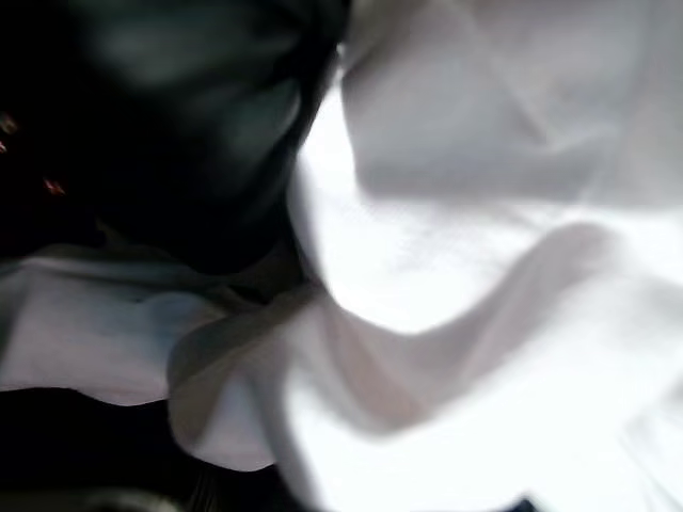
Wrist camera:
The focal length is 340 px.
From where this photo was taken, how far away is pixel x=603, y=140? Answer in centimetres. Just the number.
7.2
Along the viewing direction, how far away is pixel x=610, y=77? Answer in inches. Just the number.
2.8
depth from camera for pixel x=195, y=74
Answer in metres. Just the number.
0.062
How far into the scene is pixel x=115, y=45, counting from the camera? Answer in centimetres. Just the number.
5.6
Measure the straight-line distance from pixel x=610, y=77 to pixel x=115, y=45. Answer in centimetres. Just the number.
9.6
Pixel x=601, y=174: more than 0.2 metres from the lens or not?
no
